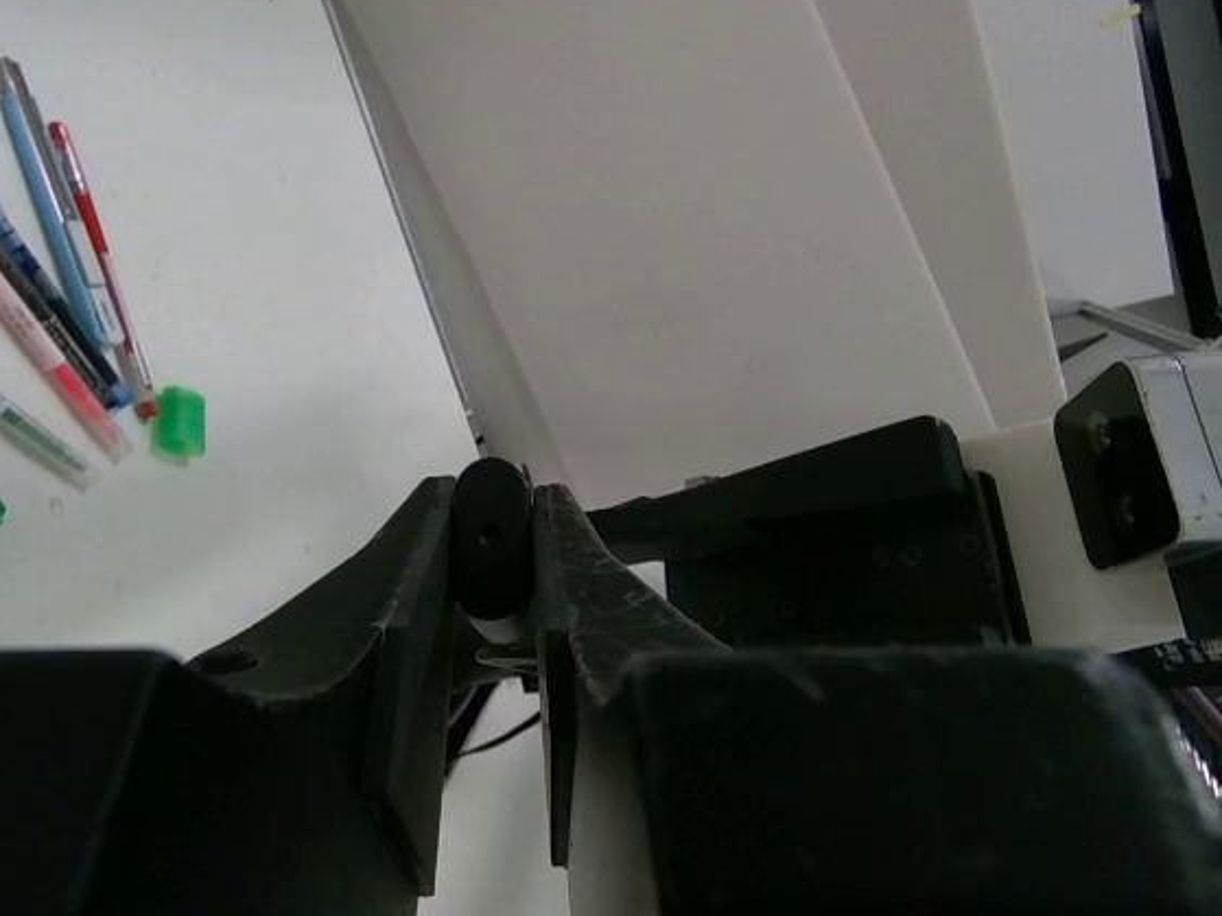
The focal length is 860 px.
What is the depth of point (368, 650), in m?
0.076
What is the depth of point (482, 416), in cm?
91.2
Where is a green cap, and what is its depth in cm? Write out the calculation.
Pixel: (180, 429)
Endpoints: (179, 388), (179, 458)
Size in pixels = 458 − 388 = 70 px
Physical size ≈ 3.6 cm
Depth = focal length × physical size / size in pixels = 860 × 3.6 / 70 = 44.2 cm
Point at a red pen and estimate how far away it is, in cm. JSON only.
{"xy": [132, 357], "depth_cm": 42.0}
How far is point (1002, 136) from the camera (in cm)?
81.1
